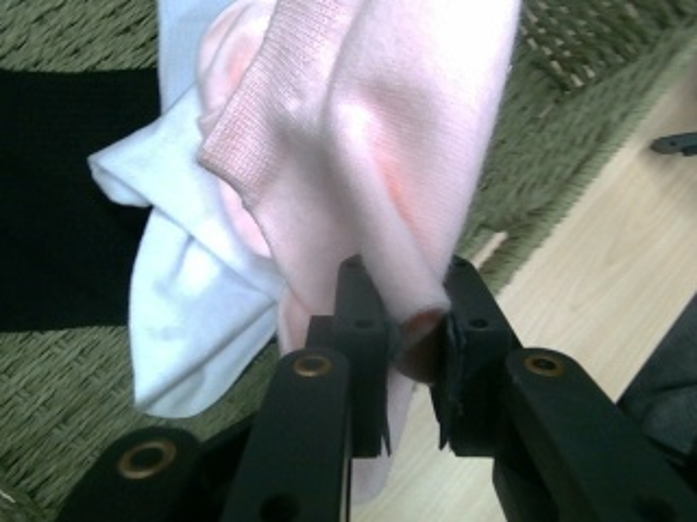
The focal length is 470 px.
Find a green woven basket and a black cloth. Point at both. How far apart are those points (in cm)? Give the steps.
Green woven basket: at (16, 399), depth ~ 21.3 cm
Black cloth: at (18, 244), depth ~ 20.1 cm
Difference across the image ~ 7.1 cm
Depth difference = 21.3 - 20.1 = 1.2 cm
Total distance = sqrt(difference across the image**2 + depth difference**2) = sqrt(7.1**2 + 1.2**2) = 7.2 cm
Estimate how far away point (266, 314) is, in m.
0.229
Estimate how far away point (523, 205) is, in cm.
19.5
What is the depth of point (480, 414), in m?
0.080
